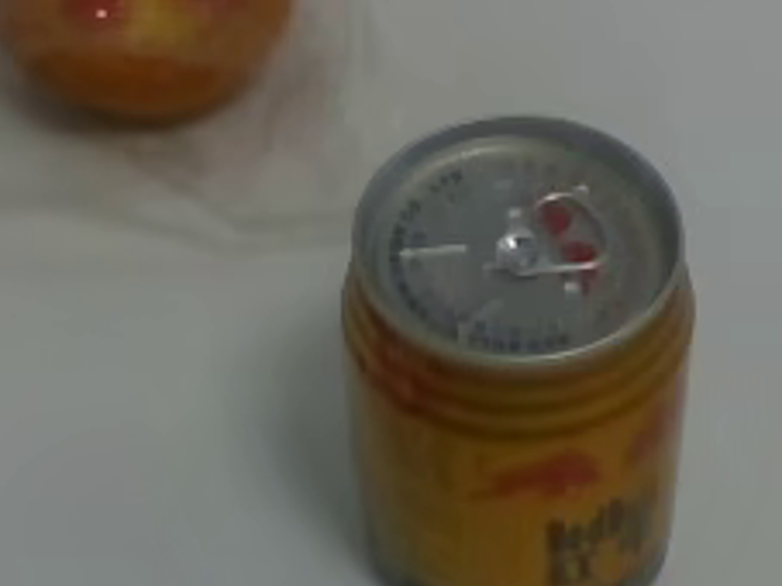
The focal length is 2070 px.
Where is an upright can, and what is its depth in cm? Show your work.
Location: (521, 384)
Opposite edges: (349, 380), (687, 380)
Size in the image = 687 - 349 = 338 px
Actual size: about 6.2 cm
Distance = focal length * actual size / size in the image = 2070 * 6.2 / 338 = 38.0 cm
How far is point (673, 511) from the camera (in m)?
0.430
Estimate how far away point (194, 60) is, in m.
0.484
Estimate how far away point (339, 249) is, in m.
0.484
